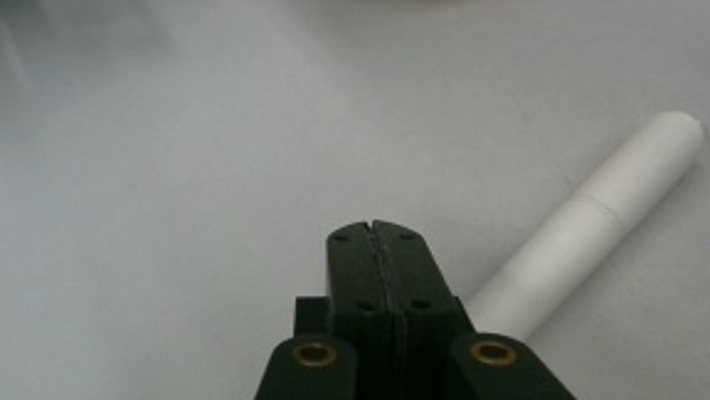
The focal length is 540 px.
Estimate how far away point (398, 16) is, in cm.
15.6
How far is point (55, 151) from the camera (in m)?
0.173
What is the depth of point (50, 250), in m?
0.154
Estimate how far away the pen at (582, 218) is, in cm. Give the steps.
Real size ≈ 1.3 cm
Edges: (565, 200), (612, 248)
Size in the image = sqrt((612 - 565)^2 + (248 - 200)^2) = 67 px
Distance from the camera = focal length * real size / size in the image = 540 * 1.3 / 67 = 10.5 cm
